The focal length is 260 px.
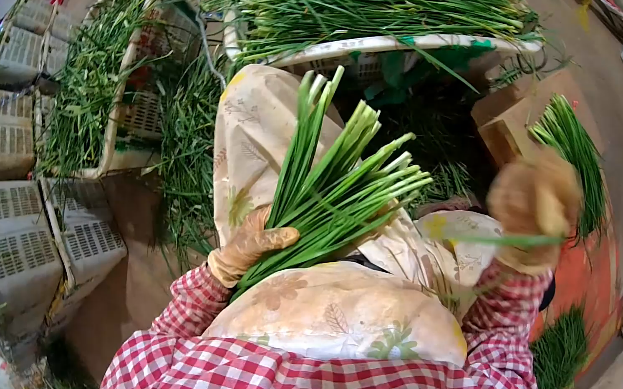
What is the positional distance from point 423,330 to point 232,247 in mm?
235

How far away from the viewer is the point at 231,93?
328mm

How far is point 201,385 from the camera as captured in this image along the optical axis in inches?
4.60

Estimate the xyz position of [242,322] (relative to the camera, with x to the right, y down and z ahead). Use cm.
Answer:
(-6.3, 11.4, 20.4)

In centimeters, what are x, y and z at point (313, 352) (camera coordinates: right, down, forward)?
(0.1, 12.0, 16.9)

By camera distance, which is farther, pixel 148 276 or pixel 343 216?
pixel 148 276

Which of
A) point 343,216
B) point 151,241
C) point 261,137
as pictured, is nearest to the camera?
point 343,216

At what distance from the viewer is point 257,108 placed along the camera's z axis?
0.331 m

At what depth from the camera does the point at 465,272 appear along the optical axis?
15.01 inches

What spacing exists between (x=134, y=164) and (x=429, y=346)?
2.580 ft

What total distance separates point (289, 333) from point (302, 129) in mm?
201

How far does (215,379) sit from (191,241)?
2.615 feet

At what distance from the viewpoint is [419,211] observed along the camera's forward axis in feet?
2.196

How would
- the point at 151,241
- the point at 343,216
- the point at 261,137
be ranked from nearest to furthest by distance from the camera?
the point at 343,216 < the point at 261,137 < the point at 151,241

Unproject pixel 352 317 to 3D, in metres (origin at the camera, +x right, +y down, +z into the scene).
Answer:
(0.035, 0.104, 0.198)

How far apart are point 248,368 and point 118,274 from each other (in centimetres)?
111.6

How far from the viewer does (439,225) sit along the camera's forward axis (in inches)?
22.67

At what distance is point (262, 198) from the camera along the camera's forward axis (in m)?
0.373

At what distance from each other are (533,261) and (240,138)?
372 mm

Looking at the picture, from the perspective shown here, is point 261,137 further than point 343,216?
Yes

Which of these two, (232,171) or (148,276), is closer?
(232,171)

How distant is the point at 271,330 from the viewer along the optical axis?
0.188 m

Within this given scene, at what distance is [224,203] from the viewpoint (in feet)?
1.259
